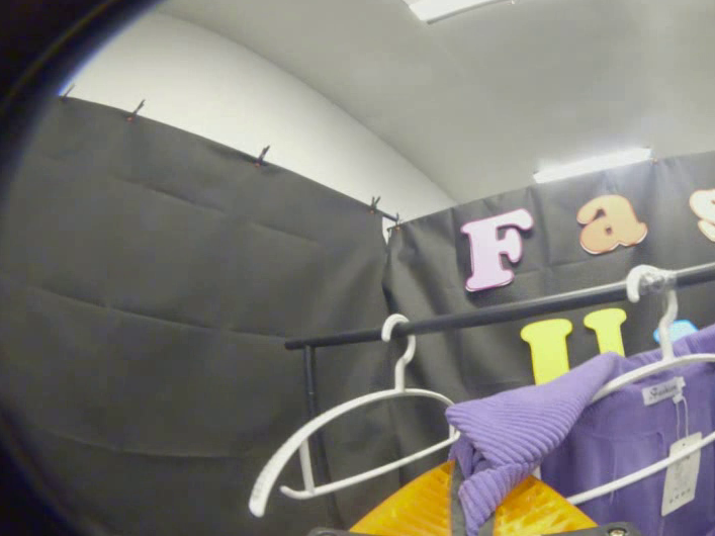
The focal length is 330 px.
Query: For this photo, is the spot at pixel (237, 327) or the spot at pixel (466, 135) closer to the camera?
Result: spot at pixel (237, 327)
